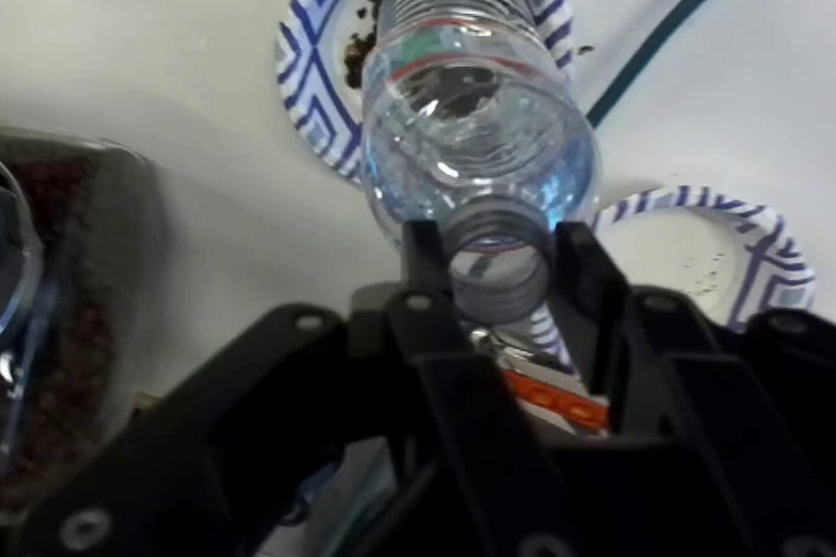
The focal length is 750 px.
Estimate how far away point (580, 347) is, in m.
0.15
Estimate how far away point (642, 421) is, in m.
0.11
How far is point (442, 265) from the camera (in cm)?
14.5
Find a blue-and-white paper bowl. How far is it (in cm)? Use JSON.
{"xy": [322, 21], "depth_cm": 38.8}
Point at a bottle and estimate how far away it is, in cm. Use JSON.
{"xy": [480, 157], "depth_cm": 18.8}
